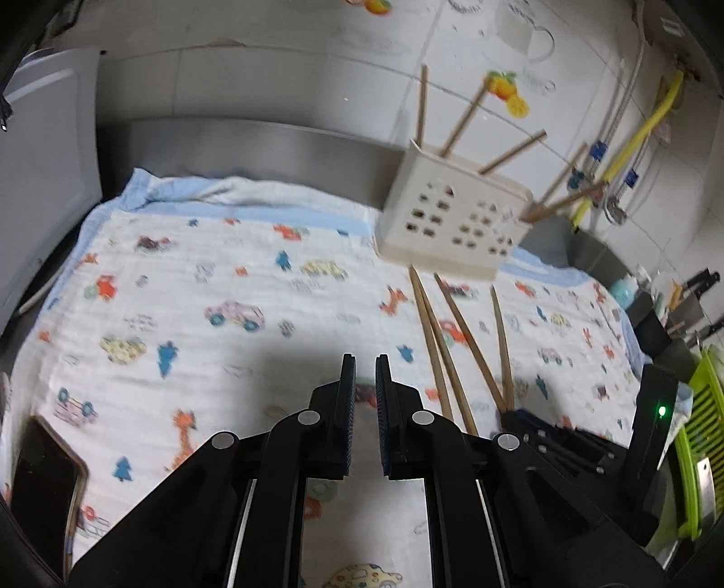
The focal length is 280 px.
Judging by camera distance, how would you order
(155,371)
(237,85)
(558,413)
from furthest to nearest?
(237,85), (558,413), (155,371)

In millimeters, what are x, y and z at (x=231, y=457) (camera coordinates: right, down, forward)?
(-35, 44, 59)

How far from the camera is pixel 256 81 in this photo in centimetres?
26.9

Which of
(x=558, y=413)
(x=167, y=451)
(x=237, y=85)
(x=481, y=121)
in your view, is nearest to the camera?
(x=167, y=451)

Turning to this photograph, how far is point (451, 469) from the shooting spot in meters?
0.058

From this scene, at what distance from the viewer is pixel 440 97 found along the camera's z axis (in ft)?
1.030

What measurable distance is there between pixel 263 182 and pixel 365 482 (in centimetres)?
35.2

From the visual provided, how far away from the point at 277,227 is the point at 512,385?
12.85 inches

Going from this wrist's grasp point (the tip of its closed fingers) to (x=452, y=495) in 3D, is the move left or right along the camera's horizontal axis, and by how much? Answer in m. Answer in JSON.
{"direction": "right", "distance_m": 0.020}

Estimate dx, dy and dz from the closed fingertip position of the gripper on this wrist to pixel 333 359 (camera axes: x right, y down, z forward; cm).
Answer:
(-2.5, 2.0, 9.3)

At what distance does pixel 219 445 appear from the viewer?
0.063 m

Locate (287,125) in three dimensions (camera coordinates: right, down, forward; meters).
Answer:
(-0.099, -0.216, 0.302)

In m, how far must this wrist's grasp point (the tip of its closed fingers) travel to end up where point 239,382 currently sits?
0.111

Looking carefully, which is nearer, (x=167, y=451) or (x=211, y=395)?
(x=167, y=451)

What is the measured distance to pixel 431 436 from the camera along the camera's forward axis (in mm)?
71

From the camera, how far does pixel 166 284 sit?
0.217 meters

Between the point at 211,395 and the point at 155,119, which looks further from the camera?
the point at 155,119

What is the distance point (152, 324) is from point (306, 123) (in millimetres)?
312

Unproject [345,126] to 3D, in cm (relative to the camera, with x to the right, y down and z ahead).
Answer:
(-2.6, -23.1, 33.8)

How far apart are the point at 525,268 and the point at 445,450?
1.657 feet

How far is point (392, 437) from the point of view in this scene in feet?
0.245

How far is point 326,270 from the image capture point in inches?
11.75

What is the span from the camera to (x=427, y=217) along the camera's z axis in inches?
11.89

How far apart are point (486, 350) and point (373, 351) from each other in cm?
13.2

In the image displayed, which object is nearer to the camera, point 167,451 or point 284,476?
point 284,476

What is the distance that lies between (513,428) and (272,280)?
0.867 ft

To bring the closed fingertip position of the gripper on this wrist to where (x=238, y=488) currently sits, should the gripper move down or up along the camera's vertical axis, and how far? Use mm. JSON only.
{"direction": "down", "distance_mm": 18}
